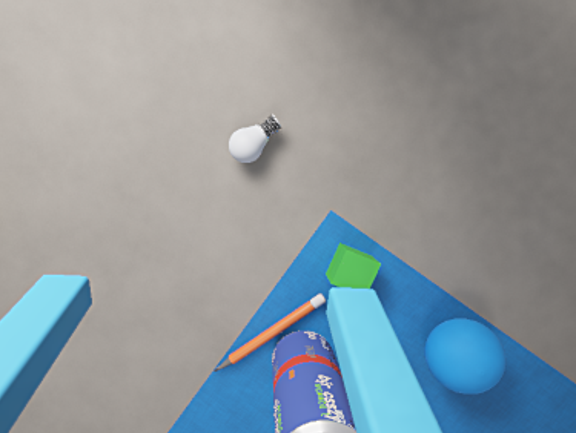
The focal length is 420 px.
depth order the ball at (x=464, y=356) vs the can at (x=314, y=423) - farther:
The ball.
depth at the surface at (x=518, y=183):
35cm.
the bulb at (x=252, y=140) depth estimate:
31cm.
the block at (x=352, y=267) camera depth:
32cm.
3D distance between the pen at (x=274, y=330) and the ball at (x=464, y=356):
14cm.
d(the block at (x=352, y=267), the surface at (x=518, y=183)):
15cm.
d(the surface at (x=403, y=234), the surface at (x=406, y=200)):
3cm.
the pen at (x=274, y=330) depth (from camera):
34cm.
